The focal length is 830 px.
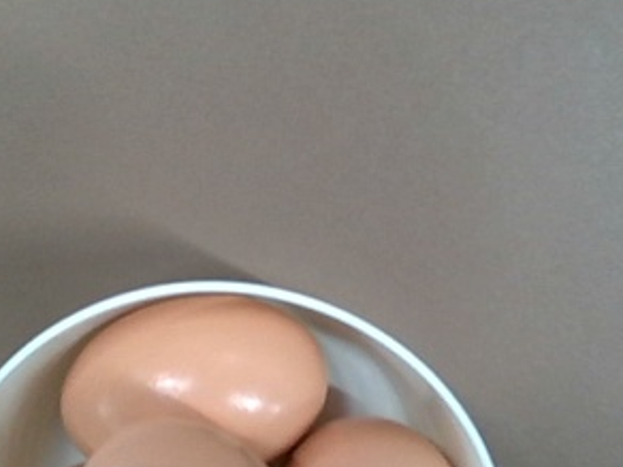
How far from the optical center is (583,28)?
19.6cm

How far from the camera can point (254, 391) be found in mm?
166

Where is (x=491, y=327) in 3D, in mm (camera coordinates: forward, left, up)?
(206, -44, -23)

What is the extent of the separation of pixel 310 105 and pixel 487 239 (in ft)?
0.175

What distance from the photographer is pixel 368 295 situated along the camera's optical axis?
20.3cm

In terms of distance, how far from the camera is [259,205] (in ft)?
0.651

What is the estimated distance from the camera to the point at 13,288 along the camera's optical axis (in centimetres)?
19.9

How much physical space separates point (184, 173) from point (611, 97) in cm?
10.1

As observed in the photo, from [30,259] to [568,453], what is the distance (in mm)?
144

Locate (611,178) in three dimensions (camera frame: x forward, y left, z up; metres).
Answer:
(0.202, -0.071, 0.013)

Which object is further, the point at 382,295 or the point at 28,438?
the point at 382,295

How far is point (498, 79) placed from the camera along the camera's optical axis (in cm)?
19.7

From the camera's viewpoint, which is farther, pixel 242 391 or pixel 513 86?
pixel 513 86

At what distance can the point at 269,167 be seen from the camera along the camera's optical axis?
19.7 centimetres

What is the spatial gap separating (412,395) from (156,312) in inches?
2.39

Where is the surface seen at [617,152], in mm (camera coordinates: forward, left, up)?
(201, -72, 19)

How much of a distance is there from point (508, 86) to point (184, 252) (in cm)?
8.6

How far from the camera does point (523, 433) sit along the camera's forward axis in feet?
0.693

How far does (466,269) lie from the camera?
20.4 cm

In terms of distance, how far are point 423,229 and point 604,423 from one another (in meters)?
0.069

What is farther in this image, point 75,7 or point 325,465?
point 75,7
